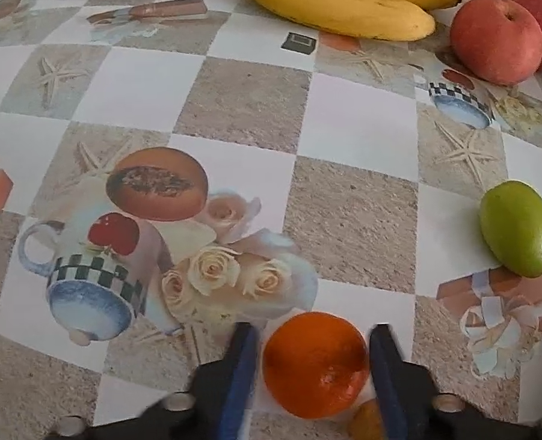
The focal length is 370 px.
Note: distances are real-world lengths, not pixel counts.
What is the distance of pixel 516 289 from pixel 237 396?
0.537 feet

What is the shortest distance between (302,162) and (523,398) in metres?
0.172

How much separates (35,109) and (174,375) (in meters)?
0.181

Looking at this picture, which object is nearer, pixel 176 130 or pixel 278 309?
pixel 278 309

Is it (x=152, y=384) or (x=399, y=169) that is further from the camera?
(x=399, y=169)

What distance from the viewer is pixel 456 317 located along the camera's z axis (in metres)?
0.159

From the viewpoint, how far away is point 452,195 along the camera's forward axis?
0.188 m

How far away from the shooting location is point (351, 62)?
0.223m

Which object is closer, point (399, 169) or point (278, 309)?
point (278, 309)

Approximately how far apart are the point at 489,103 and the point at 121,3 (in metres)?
0.296

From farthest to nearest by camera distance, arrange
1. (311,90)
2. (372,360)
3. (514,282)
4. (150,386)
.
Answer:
(311,90) → (514,282) → (150,386) → (372,360)

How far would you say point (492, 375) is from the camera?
0.483ft

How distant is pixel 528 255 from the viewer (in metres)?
0.151

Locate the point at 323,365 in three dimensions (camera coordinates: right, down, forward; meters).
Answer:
(0.017, 0.049, 0.117)

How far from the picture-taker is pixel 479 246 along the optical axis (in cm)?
17.7

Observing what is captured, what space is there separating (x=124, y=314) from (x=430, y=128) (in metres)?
0.196

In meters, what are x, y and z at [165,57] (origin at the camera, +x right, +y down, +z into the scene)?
(-0.069, -0.103, 0.214)

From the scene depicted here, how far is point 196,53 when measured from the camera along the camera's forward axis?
0.217 metres

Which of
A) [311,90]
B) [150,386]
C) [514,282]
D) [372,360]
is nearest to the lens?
[372,360]

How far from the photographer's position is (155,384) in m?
0.139

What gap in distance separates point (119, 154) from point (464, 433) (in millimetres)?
190

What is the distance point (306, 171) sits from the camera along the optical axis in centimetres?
18.6

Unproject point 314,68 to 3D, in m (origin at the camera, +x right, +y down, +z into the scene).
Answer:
(0.026, -0.096, 0.217)
